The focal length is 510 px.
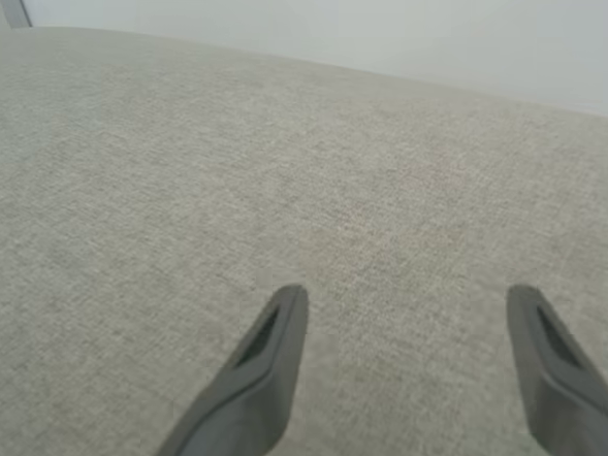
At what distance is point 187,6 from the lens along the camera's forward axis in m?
0.690

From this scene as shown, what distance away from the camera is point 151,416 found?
11.8 centimetres

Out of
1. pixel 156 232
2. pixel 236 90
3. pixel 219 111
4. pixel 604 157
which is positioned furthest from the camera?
pixel 236 90

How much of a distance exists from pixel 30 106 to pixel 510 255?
10.50 inches

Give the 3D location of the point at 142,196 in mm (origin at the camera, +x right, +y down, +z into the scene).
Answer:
(-58, -11, 203)

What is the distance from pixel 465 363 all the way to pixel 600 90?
390mm

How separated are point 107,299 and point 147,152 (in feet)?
0.324

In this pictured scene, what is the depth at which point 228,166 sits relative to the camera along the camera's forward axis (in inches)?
8.60

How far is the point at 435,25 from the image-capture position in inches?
18.88

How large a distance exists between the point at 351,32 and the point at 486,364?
1.616 feet

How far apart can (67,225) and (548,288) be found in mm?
161

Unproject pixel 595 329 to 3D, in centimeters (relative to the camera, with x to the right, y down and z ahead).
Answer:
(7.6, 2.6, 11.9)

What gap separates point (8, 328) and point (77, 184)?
80mm

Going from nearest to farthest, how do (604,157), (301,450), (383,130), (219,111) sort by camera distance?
(301,450), (604,157), (383,130), (219,111)

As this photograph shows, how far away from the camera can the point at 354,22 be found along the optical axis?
21.14 inches

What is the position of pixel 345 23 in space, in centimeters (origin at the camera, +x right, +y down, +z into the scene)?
(4.5, -21.4, 54.5)

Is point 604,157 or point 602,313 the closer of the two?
point 602,313

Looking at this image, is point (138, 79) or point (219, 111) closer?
point (219, 111)

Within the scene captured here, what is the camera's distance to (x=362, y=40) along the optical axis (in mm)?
540

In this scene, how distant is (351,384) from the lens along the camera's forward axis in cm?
11.6

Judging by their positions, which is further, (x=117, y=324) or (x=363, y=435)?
(x=117, y=324)

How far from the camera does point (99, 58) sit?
40.2cm

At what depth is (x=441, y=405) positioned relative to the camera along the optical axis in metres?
0.107
